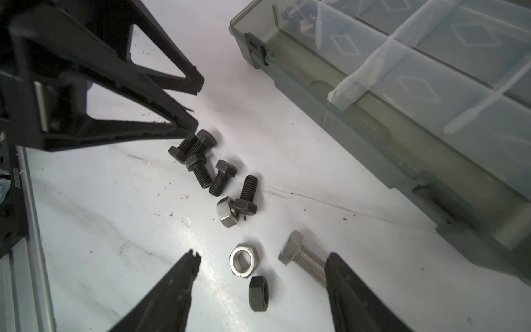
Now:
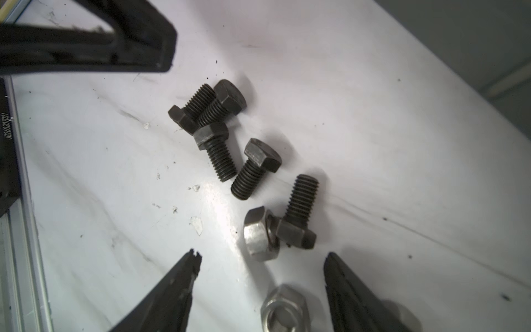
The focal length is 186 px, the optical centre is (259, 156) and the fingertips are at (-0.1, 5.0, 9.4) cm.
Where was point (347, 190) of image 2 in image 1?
[272, 182]
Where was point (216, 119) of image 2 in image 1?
[198, 151]
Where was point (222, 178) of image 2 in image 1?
[203, 185]
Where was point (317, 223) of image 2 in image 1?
[258, 201]
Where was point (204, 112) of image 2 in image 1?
[191, 148]
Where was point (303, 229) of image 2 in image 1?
[248, 201]
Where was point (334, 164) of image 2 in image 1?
[266, 169]
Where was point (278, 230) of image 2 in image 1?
[235, 203]
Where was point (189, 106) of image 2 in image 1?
[181, 145]
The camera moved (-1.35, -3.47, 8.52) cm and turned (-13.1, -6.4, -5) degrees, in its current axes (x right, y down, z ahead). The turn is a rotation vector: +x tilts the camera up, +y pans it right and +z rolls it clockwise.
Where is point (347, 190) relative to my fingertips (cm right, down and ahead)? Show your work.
In image 1: (272, 182)
Lens distortion: small
Corrected for the turn = (272, 182) rotated by (13.1, 6.4, 5) degrees = (293, 141)
Parallax in x = 293 − 347 = -54 px
Pixels from centre = 293 − 259 = 34 px
Depth = (focal length × move right − pixels from centre × move ahead) ÷ parallax = (186 × (-1.35) − 34 × 8.52) ÷ (-54) = (-251.1 − 289.68) ÷ (-54) = -540.78 ÷ (-54) = 10.0 cm
Right of the camera = (x − centre x) × depth ÷ focal length = (347 − 259) × 10.0 ÷ 186 = 4.7 cm
Down from the camera = (y − centre y) × depth ÷ focal length = (190 − 156) × 10.0 ÷ 186 = 1.8 cm
From the fingertips = (right, down, depth) − fingertips = (4.7, 1.8, 10.0) − (-0.1, 5.0, 9.4) = (4.8, -3.2, 0.6) cm
Is that point where the fingertips would close? no
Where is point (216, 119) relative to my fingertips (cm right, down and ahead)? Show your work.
In image 1: (198, 151)
Lens distortion: small, but non-square pixels can throw off triangulation
Depth ≈ 12.6 cm
Right of the camera ≈ -2.9 cm
Down from the camera ≈ -2.3 cm
From the fingertips = (right, down, depth) − fingertips = (-2.9, -2.3, 12.6) − (-0.1, 5.0, 9.4) = (-2.8, -7.3, 3.2) cm
Is that point where the fingertips would close? no
